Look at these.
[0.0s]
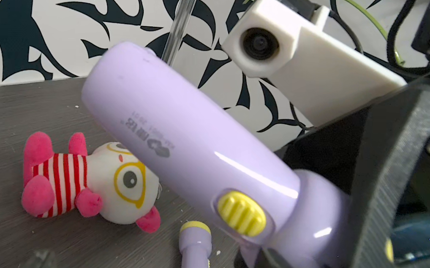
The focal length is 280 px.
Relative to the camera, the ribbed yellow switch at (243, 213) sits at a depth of 105 millimetres.
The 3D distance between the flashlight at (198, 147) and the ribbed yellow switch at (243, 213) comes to 26 millimetres.
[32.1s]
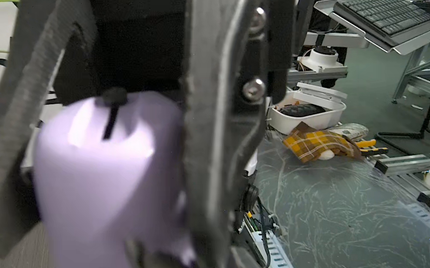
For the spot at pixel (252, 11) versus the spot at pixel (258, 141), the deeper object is the spot at pixel (258, 141).
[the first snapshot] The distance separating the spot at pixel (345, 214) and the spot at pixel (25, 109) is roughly 562 millimetres.
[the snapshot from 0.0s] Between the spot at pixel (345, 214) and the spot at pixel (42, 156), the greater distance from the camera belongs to the spot at pixel (42, 156).
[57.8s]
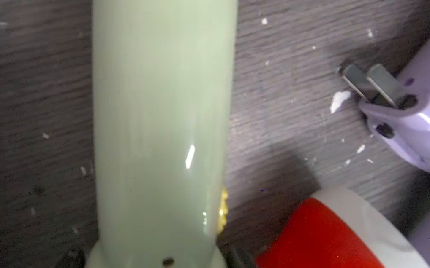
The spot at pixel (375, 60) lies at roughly 129 millimetres from the camera.
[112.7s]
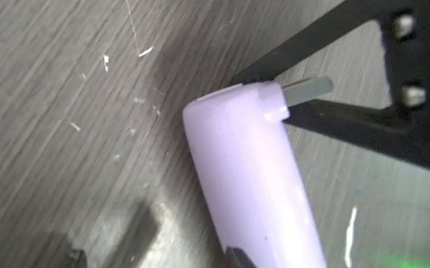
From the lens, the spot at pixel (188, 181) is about 124 millimetres away.
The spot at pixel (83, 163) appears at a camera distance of 95 millimetres.
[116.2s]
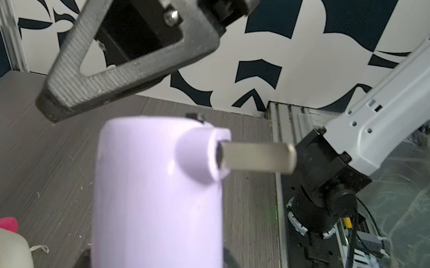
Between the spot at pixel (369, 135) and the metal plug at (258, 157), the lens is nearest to the metal plug at (258, 157).
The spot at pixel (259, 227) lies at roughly 494 millimetres from the camera.
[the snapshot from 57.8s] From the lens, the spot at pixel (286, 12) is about 103 millimetres away.
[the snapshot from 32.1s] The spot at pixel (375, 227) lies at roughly 692 millimetres from the camera.
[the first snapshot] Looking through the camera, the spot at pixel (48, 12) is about 533 millimetres away.
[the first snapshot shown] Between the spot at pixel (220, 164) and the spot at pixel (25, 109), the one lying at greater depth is the spot at pixel (25, 109).
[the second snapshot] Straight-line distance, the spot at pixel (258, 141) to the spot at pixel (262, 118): 7 millimetres.
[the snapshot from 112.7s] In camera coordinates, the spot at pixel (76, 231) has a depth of 93 millimetres.
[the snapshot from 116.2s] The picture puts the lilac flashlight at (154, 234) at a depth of 67 millimetres.
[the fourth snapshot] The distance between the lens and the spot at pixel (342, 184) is 198 millimetres.
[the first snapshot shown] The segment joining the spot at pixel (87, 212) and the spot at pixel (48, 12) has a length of 438 millimetres.
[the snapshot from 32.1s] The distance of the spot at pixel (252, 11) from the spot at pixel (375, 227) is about 719 millimetres.
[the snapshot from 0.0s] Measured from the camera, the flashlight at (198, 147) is 102 millimetres away.
